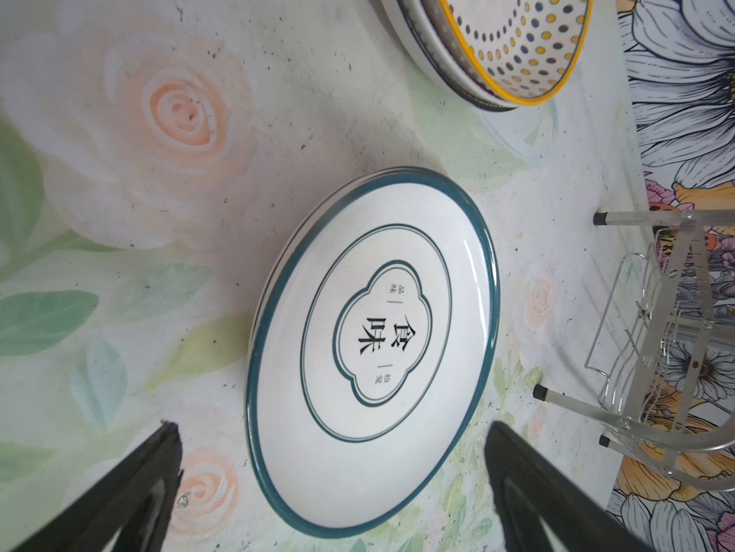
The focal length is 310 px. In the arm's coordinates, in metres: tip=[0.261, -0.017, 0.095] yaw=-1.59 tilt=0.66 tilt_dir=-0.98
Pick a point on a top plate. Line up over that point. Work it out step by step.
Top plate: pixel (375, 332)
Spot straight below the gripper: (278, 387)
Error right in the picture ≈ 0.064 m
Error up in the picture ≈ 0.007 m
Picture right, in the arm's axes = (cos(yaw), sin(yaw)) = (cos(-1.59), sin(-1.59)) = (-0.019, -1.000)
Picture up, in the arm's axes = (-sin(yaw), cos(yaw)) = (1.000, -0.019)
Move = error right × picture right + error up × picture up = 0.064 × (-0.019, -1.000) + 0.007 × (1.000, -0.019) = (0.006, -0.064) m
Goal = tip + move = (0.261, -0.017) + (0.006, -0.064) = (0.267, -0.081) m
Distance to move = √(0.006² + (-0.064)²) = 0.064 m
Already lined up (within 0.02 m)? 0.064 ≥ 0.02, so no
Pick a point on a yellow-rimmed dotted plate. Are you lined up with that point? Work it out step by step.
Yellow-rimmed dotted plate: pixel (513, 43)
Spot straight below the gripper: (278, 387)
Error right in the picture ≈ 0.184 m
Error up in the picture ≈ 0.182 m
Picture right, in the arm's axes = (cos(yaw), sin(yaw)) = (cos(-1.59), sin(-1.59)) = (-0.019, -1.000)
Picture up, in the arm's axes = (-sin(yaw), cos(yaw)) = (1.000, -0.019)
Move = error right × picture right + error up × picture up = 0.184 × (-0.019, -1.000) + 0.182 × (1.000, -0.019) = (0.179, -0.187) m
Goal = tip + move = (0.261, -0.017) + (0.179, -0.187) = (0.440, -0.204) m
Distance to move = √(0.179² + (-0.187)²) = 0.259 m
Lined up (within 0.02 m)? 0.259 ≥ 0.02, so no
